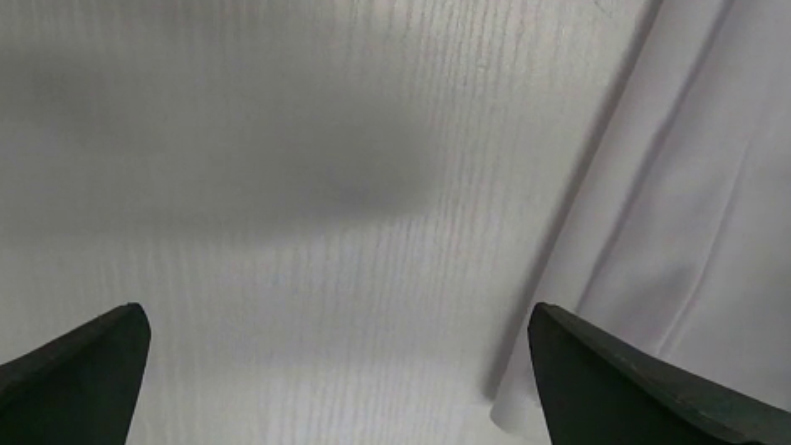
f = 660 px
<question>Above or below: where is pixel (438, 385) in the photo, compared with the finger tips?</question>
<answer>below</answer>
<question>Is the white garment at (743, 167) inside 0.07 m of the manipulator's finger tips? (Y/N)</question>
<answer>N</answer>
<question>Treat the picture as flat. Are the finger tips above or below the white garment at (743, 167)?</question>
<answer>below</answer>
